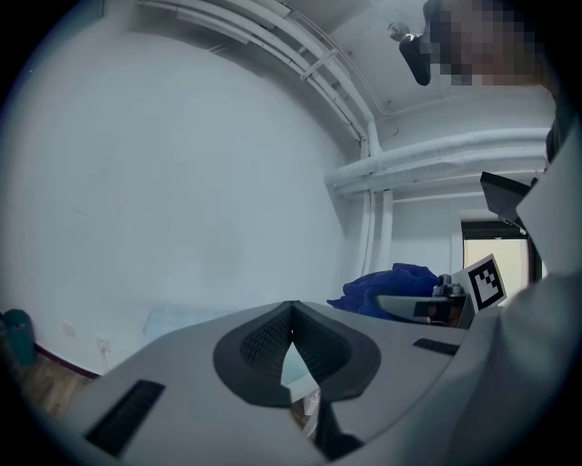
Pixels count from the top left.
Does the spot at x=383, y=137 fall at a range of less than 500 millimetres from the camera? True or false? False
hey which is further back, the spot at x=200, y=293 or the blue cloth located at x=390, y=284 spot at x=200, y=293
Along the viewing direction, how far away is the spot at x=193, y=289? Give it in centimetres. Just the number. 61.6
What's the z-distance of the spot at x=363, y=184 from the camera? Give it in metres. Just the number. 1.164
